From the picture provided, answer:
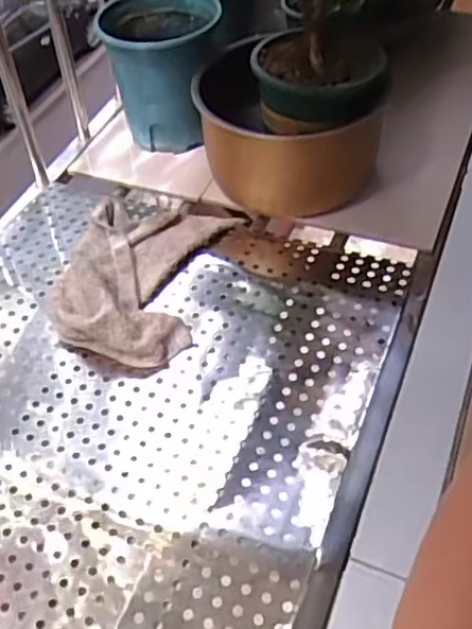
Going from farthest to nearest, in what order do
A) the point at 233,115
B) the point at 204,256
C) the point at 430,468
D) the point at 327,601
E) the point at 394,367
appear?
the point at 233,115, the point at 204,256, the point at 394,367, the point at 430,468, the point at 327,601

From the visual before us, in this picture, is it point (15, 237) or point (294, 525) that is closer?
point (294, 525)

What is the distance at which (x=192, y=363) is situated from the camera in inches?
28.22

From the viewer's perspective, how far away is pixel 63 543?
594 mm

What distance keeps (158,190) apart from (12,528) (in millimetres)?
481

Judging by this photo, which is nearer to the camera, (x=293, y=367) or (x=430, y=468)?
(x=430, y=468)

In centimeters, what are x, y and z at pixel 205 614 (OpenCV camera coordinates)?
(-2.5, 24.2, 55.5)

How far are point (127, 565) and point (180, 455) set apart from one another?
4.43 inches

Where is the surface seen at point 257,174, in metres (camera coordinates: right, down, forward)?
(0.024, -0.161, 0.785)

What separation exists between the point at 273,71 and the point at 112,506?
50.3 centimetres

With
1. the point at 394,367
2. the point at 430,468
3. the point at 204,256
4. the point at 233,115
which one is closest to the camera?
the point at 430,468

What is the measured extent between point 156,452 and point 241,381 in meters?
0.114

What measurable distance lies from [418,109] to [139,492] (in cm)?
67.8

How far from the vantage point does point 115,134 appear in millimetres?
994

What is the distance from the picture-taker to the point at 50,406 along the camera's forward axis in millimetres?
691

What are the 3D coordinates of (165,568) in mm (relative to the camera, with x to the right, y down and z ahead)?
(-60, 215, 580)

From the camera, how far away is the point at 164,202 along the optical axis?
885 mm

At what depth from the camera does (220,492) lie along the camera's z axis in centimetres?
62.3

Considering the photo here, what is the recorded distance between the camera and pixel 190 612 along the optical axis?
1.828 feet

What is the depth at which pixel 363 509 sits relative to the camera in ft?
1.975

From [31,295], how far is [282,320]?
289 millimetres

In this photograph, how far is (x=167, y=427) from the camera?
2.208ft

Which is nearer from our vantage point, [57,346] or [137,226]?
[57,346]
